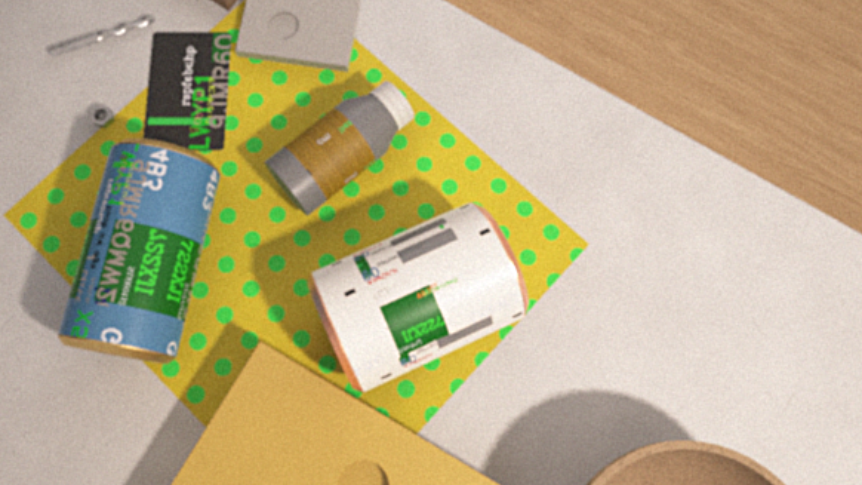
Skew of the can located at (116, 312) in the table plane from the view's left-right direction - 81°
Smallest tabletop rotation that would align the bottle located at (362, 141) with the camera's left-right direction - 41°
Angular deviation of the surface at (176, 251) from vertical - 37°
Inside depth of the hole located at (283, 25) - 0.003 m
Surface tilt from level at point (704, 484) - 53°
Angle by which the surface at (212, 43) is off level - 0°
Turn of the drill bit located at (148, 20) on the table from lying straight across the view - 21°
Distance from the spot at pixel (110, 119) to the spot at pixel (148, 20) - 0.076 m
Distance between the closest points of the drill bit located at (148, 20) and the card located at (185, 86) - 0.007 m
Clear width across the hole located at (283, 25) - 0.021 m
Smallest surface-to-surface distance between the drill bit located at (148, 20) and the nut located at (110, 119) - 0.047 m
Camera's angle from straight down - 13°
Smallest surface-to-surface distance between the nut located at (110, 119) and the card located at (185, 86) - 0.020 m
